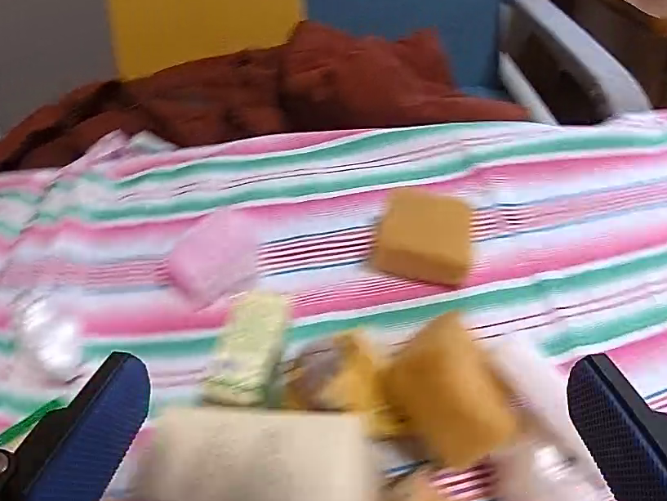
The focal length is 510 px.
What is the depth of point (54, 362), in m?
0.251
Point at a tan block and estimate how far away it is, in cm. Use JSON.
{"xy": [425, 237], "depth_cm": 31.4}
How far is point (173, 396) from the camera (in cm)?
26.3
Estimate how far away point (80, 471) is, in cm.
7.3
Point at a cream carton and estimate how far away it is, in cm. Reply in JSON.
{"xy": [262, 478], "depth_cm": 17.1}
